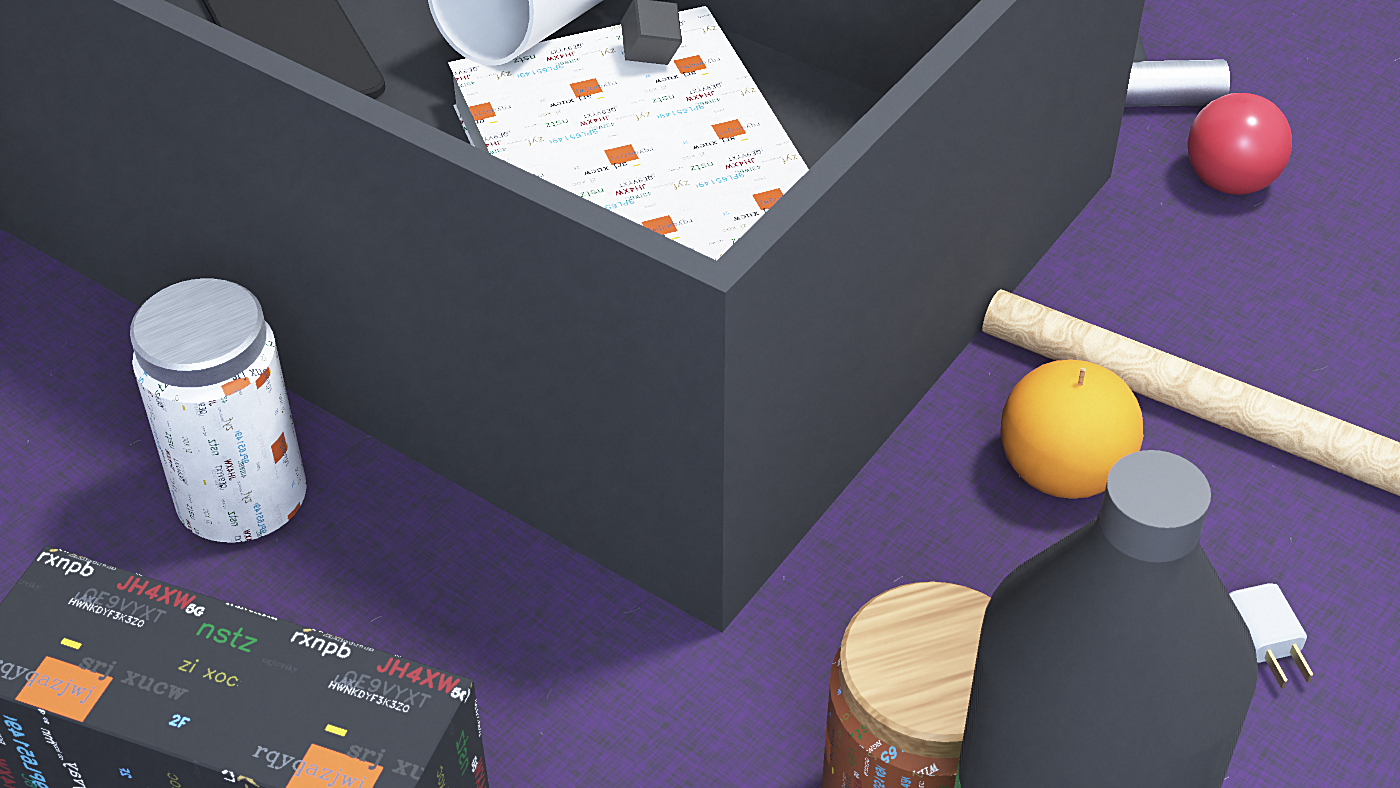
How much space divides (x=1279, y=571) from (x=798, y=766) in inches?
10.21

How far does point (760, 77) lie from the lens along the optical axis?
121.4 cm

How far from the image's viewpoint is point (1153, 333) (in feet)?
3.49

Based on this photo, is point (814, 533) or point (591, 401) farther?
point (814, 533)

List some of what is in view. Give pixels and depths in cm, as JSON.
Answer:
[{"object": "block", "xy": [651, 31], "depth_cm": 114.1}, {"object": "charger", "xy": [1272, 628], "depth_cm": 90.9}]

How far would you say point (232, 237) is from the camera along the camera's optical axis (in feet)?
3.19

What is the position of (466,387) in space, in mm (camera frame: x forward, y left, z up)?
(928, 109, 3)

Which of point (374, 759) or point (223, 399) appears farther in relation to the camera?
point (223, 399)

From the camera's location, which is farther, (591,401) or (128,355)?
(128,355)

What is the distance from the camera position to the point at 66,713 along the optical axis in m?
0.64

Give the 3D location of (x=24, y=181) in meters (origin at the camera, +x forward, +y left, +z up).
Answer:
(1.069, 0.365, 0.115)

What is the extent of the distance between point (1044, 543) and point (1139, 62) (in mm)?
363

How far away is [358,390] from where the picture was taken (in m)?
0.99

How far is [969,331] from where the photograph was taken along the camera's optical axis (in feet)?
3.45

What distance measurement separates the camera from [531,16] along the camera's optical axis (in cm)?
113.4

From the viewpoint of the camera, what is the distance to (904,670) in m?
0.76

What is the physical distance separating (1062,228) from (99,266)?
53.3 centimetres

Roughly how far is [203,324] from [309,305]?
8.3cm
